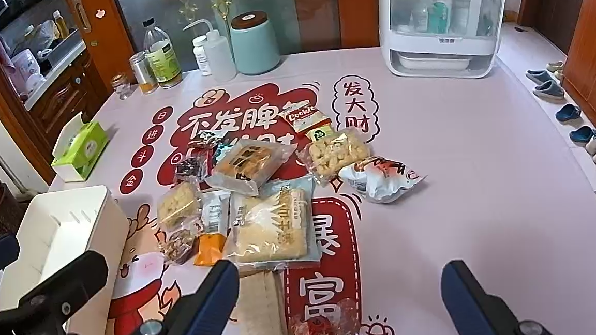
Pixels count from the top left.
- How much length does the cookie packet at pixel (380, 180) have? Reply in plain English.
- Around 101 millimeters long.
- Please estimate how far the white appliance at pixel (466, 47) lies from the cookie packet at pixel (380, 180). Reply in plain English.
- It's about 378 millimeters.
